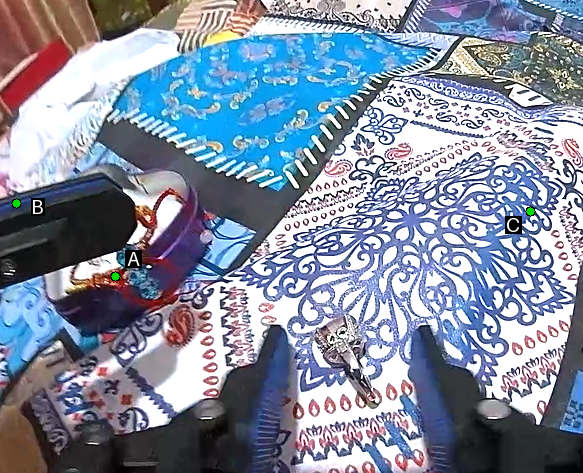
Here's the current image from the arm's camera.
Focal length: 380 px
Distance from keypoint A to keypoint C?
0.183 m
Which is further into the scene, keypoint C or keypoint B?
keypoint C
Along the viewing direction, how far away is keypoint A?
0.163 m
